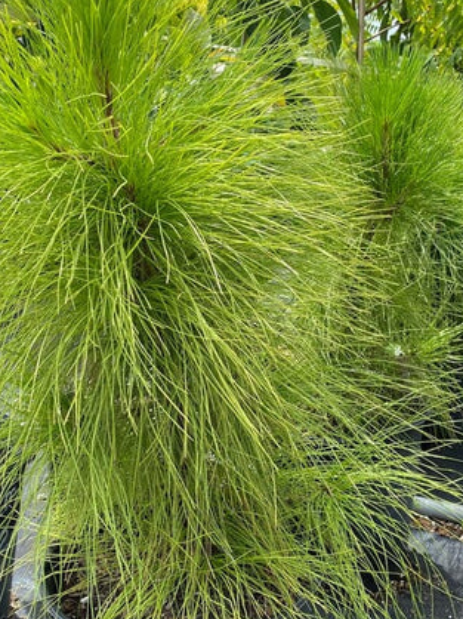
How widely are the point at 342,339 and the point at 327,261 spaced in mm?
415

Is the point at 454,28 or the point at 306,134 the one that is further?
the point at 454,28

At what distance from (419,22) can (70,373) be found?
218 cm

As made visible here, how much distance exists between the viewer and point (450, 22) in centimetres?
254

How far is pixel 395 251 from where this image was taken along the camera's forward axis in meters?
1.68

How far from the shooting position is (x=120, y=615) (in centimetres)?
104

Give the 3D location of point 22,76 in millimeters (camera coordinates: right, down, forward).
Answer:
(-242, -271, 870)

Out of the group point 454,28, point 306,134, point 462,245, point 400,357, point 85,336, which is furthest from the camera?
point 454,28

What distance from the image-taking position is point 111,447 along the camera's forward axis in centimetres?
91

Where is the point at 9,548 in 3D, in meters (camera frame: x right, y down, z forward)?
(-0.34, 0.37, 1.14)

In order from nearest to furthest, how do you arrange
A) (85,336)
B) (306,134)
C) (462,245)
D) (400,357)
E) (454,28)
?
(85,336)
(306,134)
(400,357)
(462,245)
(454,28)

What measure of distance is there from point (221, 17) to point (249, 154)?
0.26 metres

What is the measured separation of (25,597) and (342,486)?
0.94 metres

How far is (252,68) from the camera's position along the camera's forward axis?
94 centimetres

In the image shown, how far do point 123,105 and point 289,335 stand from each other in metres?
0.37

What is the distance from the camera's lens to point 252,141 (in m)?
0.92

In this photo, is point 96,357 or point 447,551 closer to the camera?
point 96,357

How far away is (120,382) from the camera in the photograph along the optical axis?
0.84m

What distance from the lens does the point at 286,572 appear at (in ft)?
3.23

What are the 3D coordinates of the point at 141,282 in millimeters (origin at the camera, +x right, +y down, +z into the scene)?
(-111, -33, 915)

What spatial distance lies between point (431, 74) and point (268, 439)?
1.31 metres

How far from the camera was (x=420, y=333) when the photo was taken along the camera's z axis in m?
1.67

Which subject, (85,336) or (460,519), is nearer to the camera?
(85,336)
